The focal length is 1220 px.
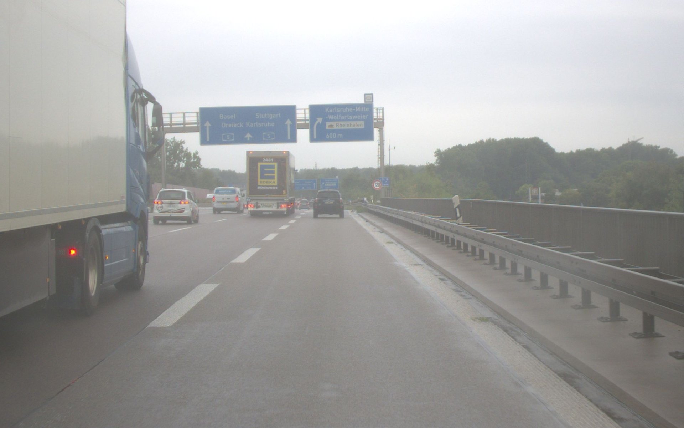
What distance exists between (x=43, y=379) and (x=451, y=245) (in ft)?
61.5

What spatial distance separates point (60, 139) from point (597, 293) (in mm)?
6094

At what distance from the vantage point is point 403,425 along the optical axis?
7383 millimetres

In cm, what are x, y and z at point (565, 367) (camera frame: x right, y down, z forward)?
(182, 126, 983)

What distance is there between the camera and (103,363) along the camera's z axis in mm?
10046

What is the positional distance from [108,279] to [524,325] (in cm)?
518

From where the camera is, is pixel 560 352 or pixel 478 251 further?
pixel 478 251

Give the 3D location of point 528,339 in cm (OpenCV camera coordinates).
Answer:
(180, 122, 1160)

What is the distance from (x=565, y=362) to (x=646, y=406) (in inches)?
84.5

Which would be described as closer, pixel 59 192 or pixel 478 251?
pixel 59 192

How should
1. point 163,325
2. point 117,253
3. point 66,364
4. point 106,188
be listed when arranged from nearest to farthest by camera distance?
point 66,364 → point 163,325 → point 106,188 → point 117,253

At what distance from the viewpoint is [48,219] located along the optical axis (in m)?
11.0

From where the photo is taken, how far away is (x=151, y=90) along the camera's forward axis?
17.9 m

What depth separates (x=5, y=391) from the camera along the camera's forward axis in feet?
28.3

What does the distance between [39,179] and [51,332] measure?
191 cm

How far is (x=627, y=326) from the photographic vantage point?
11233mm

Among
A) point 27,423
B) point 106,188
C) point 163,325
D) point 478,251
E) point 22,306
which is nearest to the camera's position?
point 27,423

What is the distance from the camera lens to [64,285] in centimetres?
1259

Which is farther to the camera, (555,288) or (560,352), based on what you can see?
(555,288)

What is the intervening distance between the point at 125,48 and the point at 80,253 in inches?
137

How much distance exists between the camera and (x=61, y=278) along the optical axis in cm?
1250

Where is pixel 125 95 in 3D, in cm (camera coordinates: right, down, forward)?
(-279, -147, 1589)

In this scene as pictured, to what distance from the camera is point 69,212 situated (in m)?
12.3
